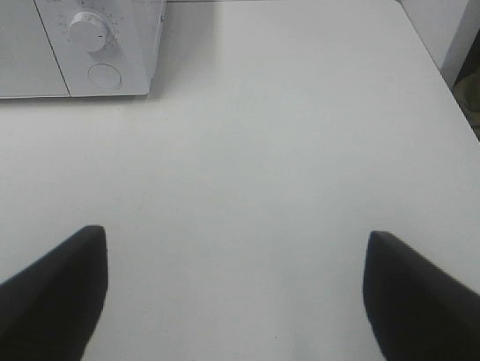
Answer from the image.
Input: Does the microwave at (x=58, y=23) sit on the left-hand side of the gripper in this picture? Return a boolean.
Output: true
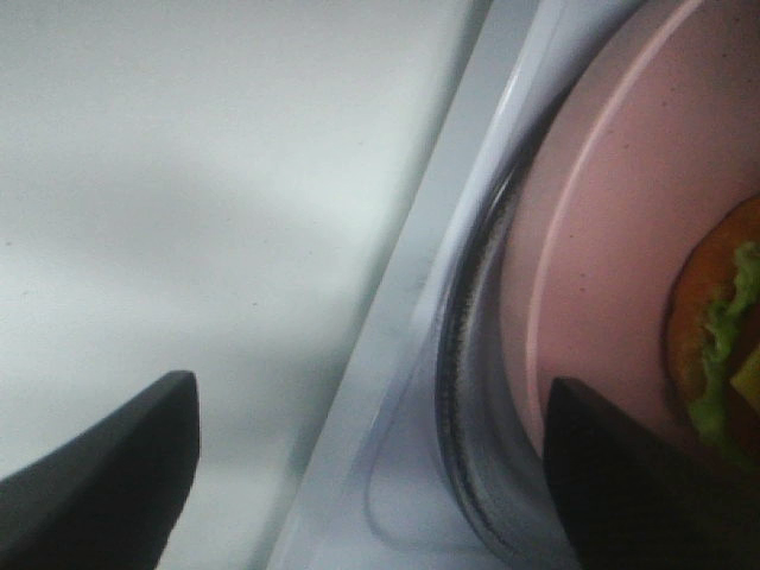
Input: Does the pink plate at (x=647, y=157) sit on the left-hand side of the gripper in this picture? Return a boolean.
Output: false
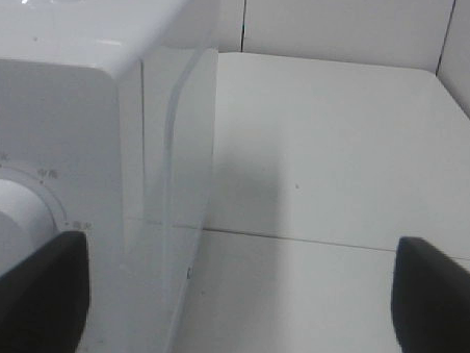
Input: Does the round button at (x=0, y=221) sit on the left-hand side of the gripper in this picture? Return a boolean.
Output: true
